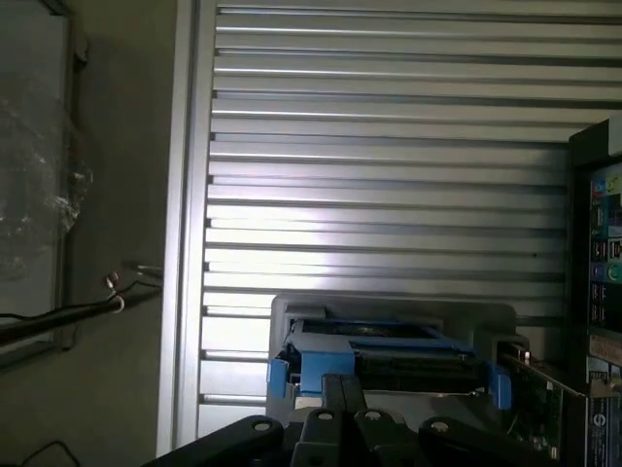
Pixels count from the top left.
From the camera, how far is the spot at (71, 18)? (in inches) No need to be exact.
approx. 47 inches
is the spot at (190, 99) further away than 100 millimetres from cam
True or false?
true
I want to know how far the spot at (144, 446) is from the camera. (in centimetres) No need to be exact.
approx. 117 centimetres
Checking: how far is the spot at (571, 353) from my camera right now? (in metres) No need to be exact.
approx. 0.33 metres
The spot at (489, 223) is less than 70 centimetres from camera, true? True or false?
true
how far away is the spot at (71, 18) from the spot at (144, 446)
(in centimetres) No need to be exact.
approx. 135 centimetres
